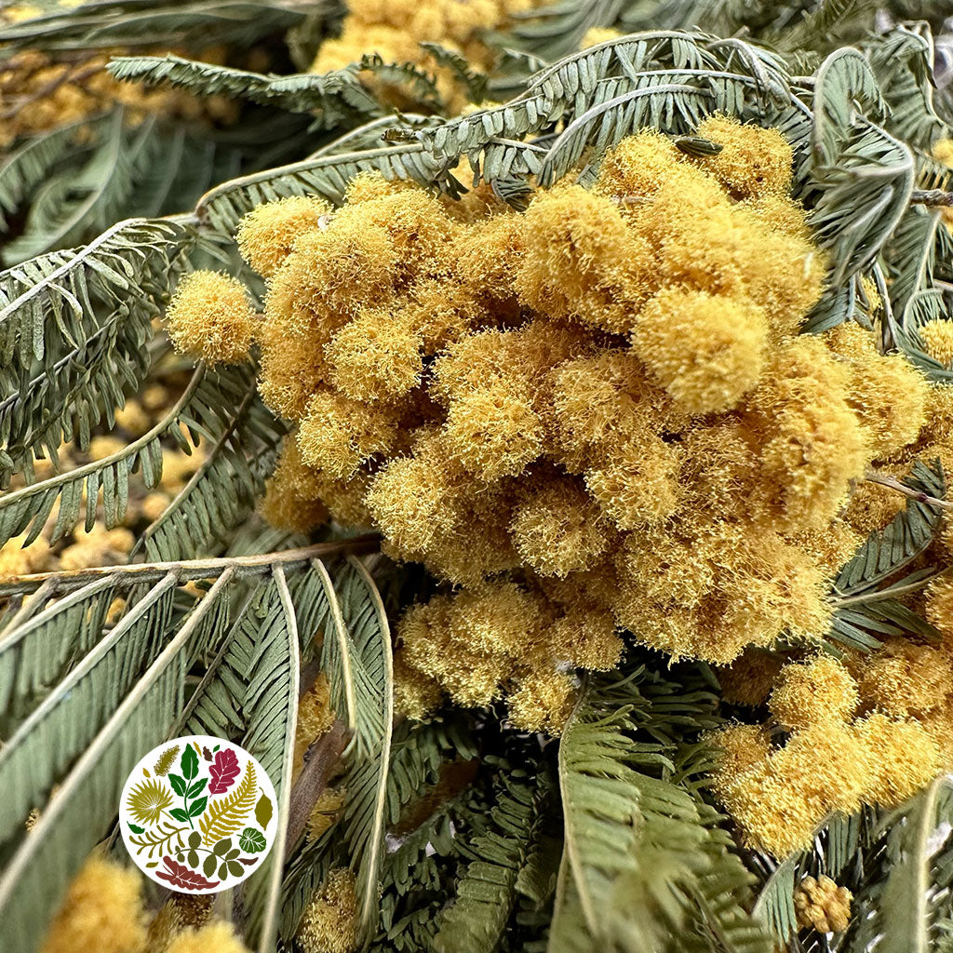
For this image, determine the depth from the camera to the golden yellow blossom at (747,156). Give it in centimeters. 7.9 cm
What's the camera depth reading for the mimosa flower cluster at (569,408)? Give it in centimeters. 7.3 cm
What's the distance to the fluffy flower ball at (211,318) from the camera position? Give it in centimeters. 8.6 cm
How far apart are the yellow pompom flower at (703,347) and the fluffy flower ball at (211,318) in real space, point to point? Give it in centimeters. 4.1 cm
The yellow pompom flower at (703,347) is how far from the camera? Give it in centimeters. 6.7 cm
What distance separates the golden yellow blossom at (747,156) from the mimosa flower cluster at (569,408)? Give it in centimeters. 2.4 cm
